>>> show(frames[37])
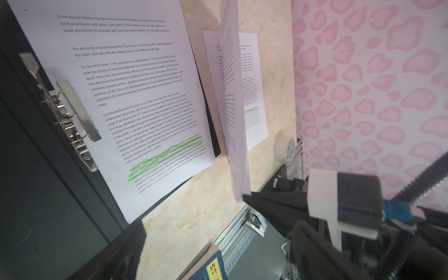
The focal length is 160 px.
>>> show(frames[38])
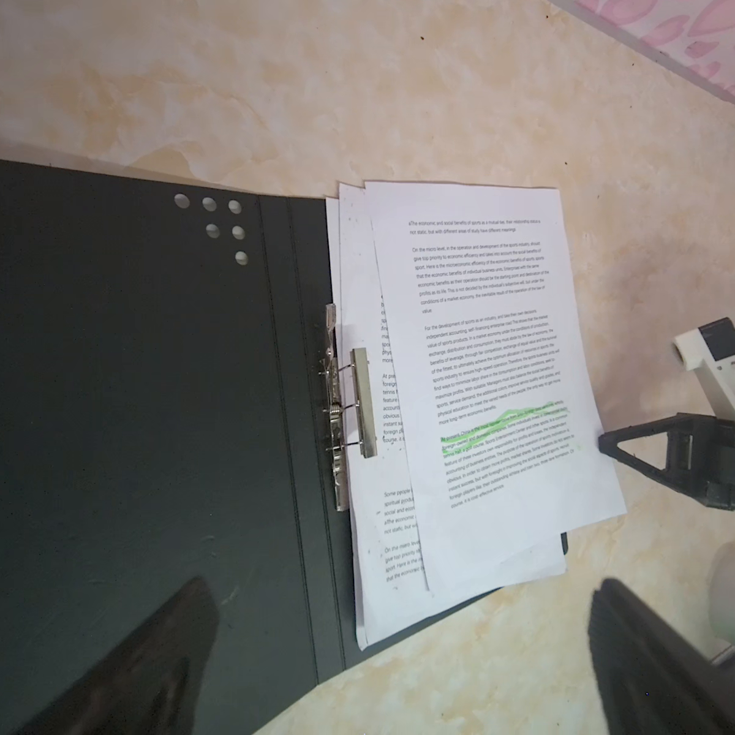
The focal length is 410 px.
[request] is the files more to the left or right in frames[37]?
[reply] left
